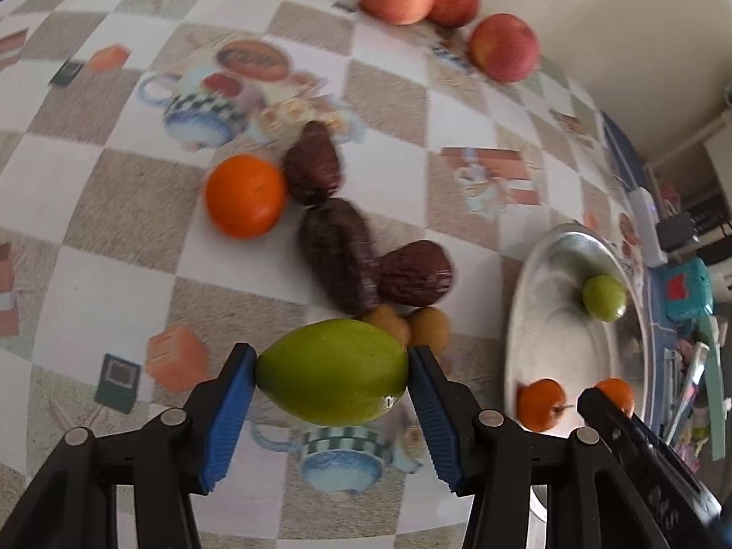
Query: To spot the orange at (245, 192) near the end of an edge-to-edge sweep of the photo, should the sweep begin at the right or left edge?
[a] right
[b] left
Result: [a]
Query: In top-left-origin pixel coordinates, is the y of the wrinkled dark fruit at (332, 235) minus the y of the green fruit at (329, 372) positive or negative?
[a] negative
[b] positive
Result: [a]
Query: If the image is covered over from the top downward, is the orange at (245, 192) hidden before the green fruit at (329, 372)?
[a] no
[b] yes
Result: [b]
